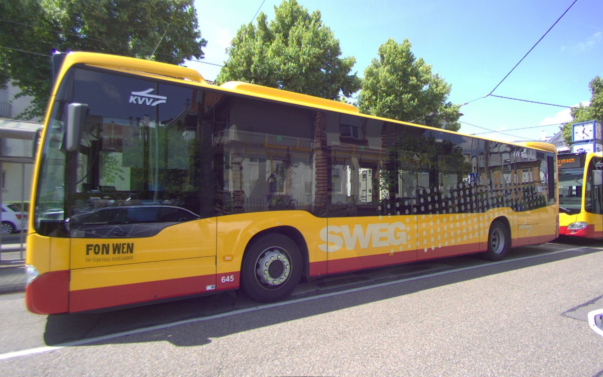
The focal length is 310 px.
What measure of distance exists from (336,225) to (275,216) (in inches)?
42.4

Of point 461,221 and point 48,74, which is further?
point 461,221

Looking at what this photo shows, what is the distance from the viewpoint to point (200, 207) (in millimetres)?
3732

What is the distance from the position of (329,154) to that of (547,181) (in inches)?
270

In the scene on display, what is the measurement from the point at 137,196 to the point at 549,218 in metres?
10.4

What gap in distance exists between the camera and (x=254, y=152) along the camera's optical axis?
6732 mm

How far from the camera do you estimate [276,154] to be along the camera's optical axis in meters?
6.98

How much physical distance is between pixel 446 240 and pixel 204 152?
5.09 m

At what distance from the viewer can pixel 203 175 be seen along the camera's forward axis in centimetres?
381

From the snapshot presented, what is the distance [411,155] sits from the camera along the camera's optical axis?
8.59 metres

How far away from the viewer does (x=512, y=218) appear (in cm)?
775

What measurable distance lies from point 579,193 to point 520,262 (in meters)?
5.26

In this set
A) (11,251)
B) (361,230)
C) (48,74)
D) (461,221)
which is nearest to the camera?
(48,74)

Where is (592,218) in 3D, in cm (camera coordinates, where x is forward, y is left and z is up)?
(977, -913, -84)

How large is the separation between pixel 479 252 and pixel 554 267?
141cm

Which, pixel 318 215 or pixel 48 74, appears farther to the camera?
pixel 318 215

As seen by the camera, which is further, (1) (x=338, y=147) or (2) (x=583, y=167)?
(2) (x=583, y=167)

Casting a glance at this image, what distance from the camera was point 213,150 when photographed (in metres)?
3.84

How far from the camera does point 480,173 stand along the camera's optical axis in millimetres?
10937

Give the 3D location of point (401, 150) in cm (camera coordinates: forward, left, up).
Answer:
(688, -218, 87)

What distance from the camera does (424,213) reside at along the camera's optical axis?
19.7 feet

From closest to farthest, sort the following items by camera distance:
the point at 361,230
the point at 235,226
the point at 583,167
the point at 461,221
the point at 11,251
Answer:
1. the point at 235,226
2. the point at 361,230
3. the point at 461,221
4. the point at 11,251
5. the point at 583,167

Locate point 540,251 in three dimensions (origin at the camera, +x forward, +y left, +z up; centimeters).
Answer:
(807, -619, -151)
